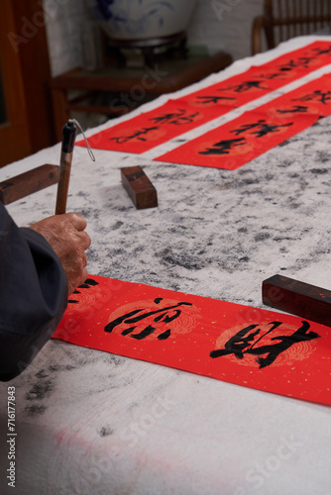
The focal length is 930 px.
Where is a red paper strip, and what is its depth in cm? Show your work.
Position in the image: (238, 141)
Edge pixels: (155, 158), (317, 117)
Size in the image = sqrt((317 - 155)^2 + (158 - 117)^2) = 167 px
Real size: about 37.6 cm
Depth = focal length * real size / size in the image = 930 * 37.6 / 167 = 209.4 cm
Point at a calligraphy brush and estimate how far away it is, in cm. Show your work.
Position in the image: (65, 165)
Edge pixels: (59, 214), (70, 121)
Size in the image = sqrt((70 - 59)^2 + (214 - 121)^2) = 94 px
Real size: about 13.7 cm
Depth = focal length * real size / size in the image = 930 * 13.7 / 94 = 135.5 cm
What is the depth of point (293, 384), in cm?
126.9
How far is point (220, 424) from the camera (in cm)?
122.9
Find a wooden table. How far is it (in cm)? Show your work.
Position in the image: (129, 83)
Edge pixels: (54, 103), (230, 59)
Size in the image = sqrt((230 - 54)^2 + (103 - 59)^2) = 181 px
Real size: about 75.7 cm
Depth = focal length * real size / size in the image = 930 * 75.7 / 181 = 389.0 cm
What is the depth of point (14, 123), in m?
3.88
